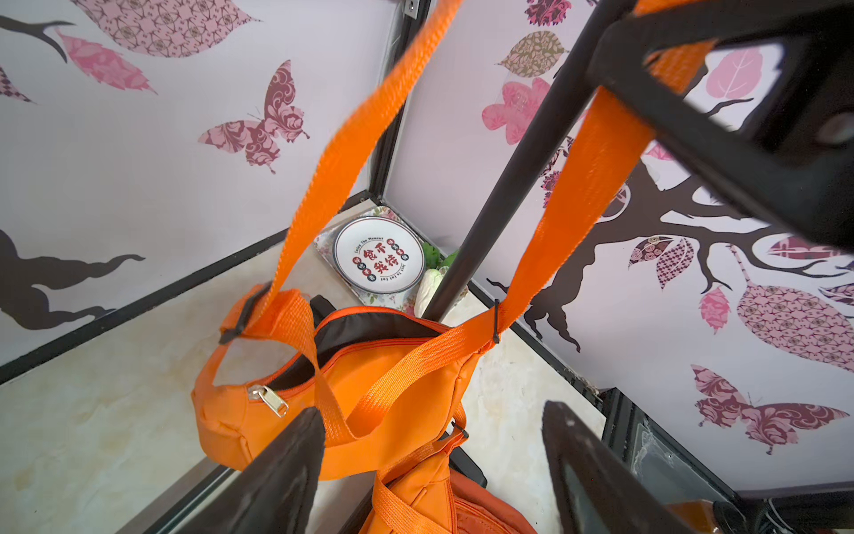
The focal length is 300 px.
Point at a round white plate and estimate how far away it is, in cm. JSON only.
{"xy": [378, 252], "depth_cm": 66.8}
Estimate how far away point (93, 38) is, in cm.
29.2
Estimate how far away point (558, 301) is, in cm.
66.2
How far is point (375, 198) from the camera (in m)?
0.815
